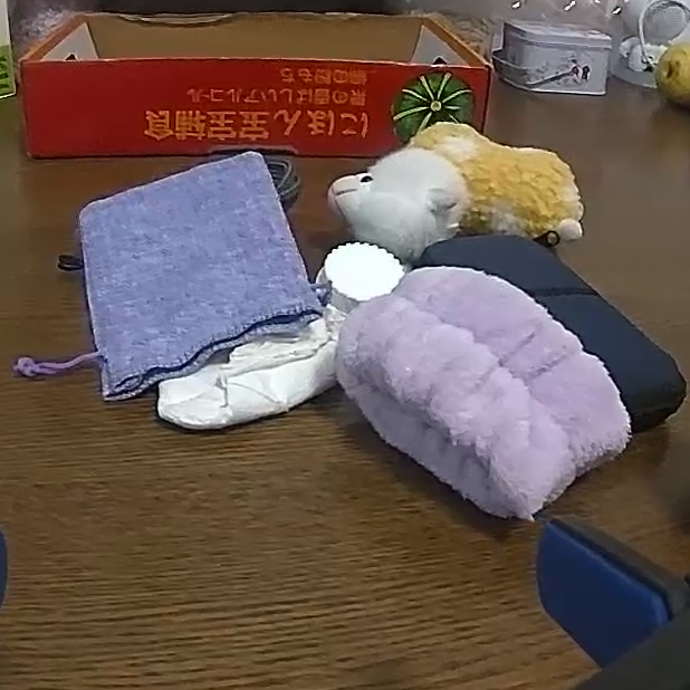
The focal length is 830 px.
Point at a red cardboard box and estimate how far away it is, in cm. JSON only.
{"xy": [255, 101], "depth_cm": 54.3}
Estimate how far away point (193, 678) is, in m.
0.203
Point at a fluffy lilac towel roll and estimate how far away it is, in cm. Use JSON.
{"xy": [485, 386], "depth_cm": 24.9}
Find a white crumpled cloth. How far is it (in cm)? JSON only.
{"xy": [245, 386], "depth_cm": 29.8}
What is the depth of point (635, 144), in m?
0.641
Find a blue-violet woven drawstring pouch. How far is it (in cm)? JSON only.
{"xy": [182, 275], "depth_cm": 36.2}
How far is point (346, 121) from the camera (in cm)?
55.3
